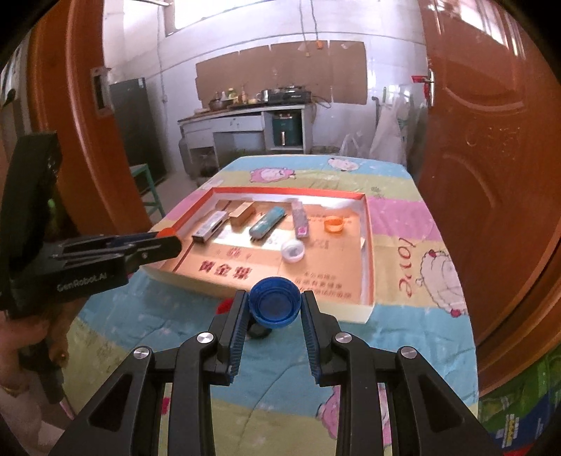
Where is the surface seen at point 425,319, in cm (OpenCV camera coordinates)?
(16.6, 8.8, 19.0)

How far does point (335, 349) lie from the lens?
0.072m

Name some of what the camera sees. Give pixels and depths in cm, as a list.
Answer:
- blue cap (275, 304): 12.4 cm
- black cap (259, 332): 20.1 cm

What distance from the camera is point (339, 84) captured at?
61.55 inches

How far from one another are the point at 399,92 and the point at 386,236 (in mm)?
2014

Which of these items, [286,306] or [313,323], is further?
[286,306]

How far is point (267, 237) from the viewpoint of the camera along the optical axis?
0.320 m

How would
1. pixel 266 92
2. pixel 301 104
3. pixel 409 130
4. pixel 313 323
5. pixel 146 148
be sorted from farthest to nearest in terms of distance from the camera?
pixel 146 148 → pixel 266 92 → pixel 301 104 → pixel 409 130 → pixel 313 323

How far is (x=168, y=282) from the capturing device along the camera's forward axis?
0.267 meters

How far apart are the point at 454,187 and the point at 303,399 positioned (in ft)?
2.656

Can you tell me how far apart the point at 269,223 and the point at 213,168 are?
197.5 centimetres

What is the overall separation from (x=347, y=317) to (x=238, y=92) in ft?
7.778

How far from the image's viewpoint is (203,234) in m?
0.322

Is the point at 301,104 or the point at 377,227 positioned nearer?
the point at 377,227

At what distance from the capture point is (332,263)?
0.269 m

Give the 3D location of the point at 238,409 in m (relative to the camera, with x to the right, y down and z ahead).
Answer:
(-0.033, 0.149, 0.145)

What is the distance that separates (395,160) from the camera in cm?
120.8

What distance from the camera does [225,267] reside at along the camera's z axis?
28.6cm
